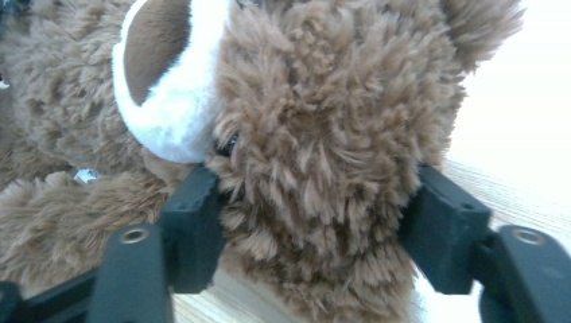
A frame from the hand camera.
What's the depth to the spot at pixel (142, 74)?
About 9.7 cm.
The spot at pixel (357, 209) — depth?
About 7.6 cm.
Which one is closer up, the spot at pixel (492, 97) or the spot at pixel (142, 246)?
The spot at pixel (142, 246).
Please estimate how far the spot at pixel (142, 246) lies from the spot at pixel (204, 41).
About 5.5 cm.
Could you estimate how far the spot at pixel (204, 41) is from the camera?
About 8.0 cm.
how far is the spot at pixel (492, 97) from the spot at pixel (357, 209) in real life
About 14.7 cm.
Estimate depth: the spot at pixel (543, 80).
About 17.0 cm.
